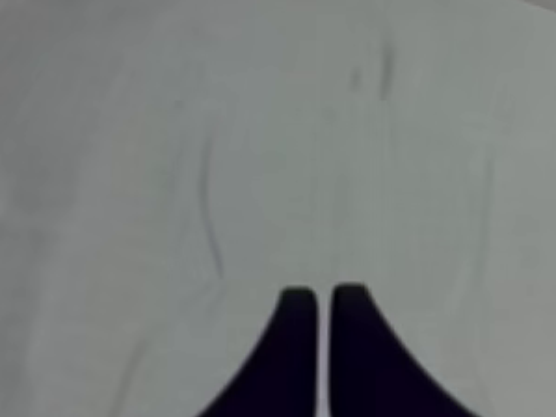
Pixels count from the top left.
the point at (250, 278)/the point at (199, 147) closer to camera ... point at (250, 278)
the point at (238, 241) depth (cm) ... 37.2
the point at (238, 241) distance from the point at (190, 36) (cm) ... 18.1
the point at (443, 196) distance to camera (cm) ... 42.7
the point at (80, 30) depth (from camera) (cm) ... 46.1
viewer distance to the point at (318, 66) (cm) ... 49.3
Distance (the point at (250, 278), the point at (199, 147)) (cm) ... 9.3
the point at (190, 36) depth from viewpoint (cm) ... 48.5
